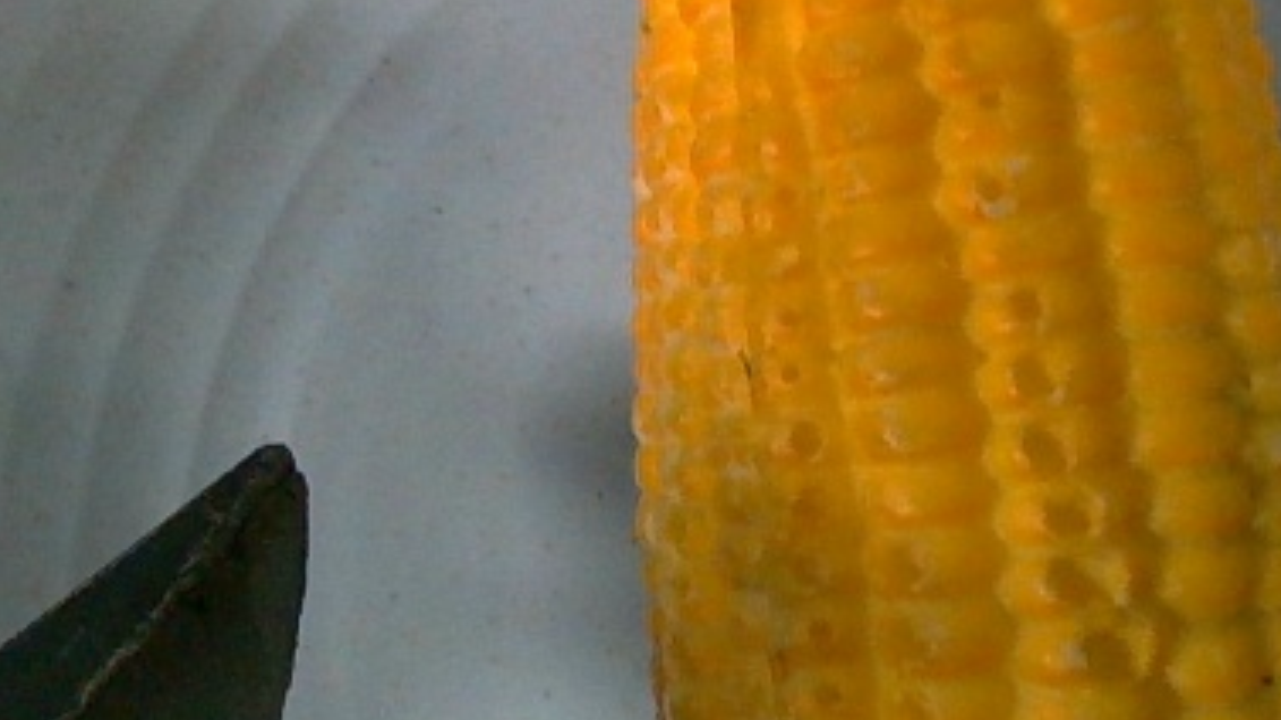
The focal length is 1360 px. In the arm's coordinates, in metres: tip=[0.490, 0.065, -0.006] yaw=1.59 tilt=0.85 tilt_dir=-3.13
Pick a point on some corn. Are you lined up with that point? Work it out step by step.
Corn: at (1031, 684)
Spot straight below the gripper: (854, 478)
Offset right in the picture ≈ 0.007 m
Offset up in the picture ≈ -0.013 m
Picture right, in the arm's axes = (cos(yaw), sin(yaw)) = (cos(1.59), sin(1.59)) = (-0.019, 1.000)
Picture up, in the arm's axes = (-sin(yaw), cos(yaw)) = (-1.000, -0.019)
Move = offset right × picture right + offset up × picture up = 0.007 × (-0.019, 1.000) + (-0.013) × (-1.000, -0.019) = (0.013, 0.007) m
Goal = tip + move = (0.490, 0.065) + (0.013, 0.007) = (0.503, 0.072) m
Length of the move = √(0.013² + 0.007²) = 0.015 m
Lined up (within 0.02 m)? 0.015 < 0.02, so yes
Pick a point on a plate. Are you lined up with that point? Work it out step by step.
Plate: at (198, 134)
Spot straight below the gripper: (854, 478)
Offset right in the picture ≈ -0.057 m
Offset up in the picture ≈ 0.031 m
Picture right, in the arm's axes = (cos(yaw), sin(yaw)) = (cos(1.59), sin(1.59)) = (-0.019, 1.000)
Picture up, in the arm's axes = (-sin(yaw), cos(yaw)) = (-1.000, -0.019)
Move = offset right × picture right + offset up × picture up = -0.057 × (-0.019, 1.000) + 0.031 × (-1.000, -0.019) = (-0.030, -0.058) m
Goal = tip + move = (0.490, 0.065) + (-0.030, -0.058) = (0.460, 0.007) m
Length of the move = √((-0.030)² + (-0.058)²) = 0.065 m
Lined up (within 0.02 m)? 0.065 ≥ 0.02, so no
